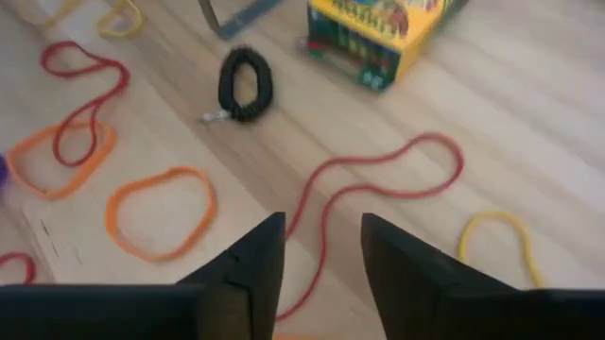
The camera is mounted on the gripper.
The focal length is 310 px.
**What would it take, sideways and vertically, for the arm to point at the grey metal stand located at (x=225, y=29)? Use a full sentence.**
Getting the TCP in line with the grey metal stand takes 6.6 centimeters to the left and 7.6 centimeters up.

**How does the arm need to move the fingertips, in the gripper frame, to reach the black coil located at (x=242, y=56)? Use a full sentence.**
For the jaws to reach the black coil, they need to travel 5.0 centimeters to the left, 5.7 centimeters up and 12.7 centimeters forward.

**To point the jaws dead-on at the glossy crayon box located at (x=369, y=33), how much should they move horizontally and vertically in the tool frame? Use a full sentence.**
You point straight at the glossy crayon box after moving 3.0 centimeters to the right and 6.9 centimeters up.

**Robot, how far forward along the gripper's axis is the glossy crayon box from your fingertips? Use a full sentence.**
Along the tool axis, the glossy crayon box sits beyond the tool tip by 10.3 centimeters.

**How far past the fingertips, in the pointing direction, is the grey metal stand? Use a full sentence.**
The remaining forward travel before the fingers are even with the grey metal stand is 15.4 centimeters.

